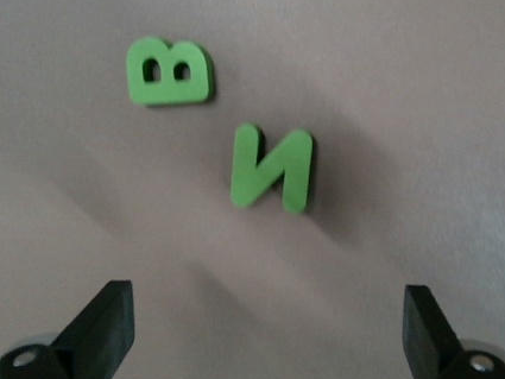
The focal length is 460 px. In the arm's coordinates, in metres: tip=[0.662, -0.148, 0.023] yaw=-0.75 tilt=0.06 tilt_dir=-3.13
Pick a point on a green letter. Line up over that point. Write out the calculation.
Green letter: at (253, 175)
Spot straight below the gripper: (276, 274)
Offset right in the image ≈ -0.006 m
Offset up in the image ≈ 0.043 m
Image right, in the arm's axes = (cos(yaw), sin(yaw)) = (cos(-0.75), sin(-0.75)) = (0.732, -0.682)
Image up, in the arm's axes = (-sin(yaw), cos(yaw)) = (0.682, 0.732)
Move = offset right × image right + offset up × image up = -0.006 × (0.732, -0.682) + 0.043 × (0.682, 0.732) = (0.025, 0.036) m
Goal = tip + move = (0.662, -0.148) + (0.025, 0.036) = (0.687, -0.112) m
Length of the move = √(0.025² + 0.036²) = 0.044 m
Lined up before moving (within 0.02 m)? 0.044 ≥ 0.02, so no
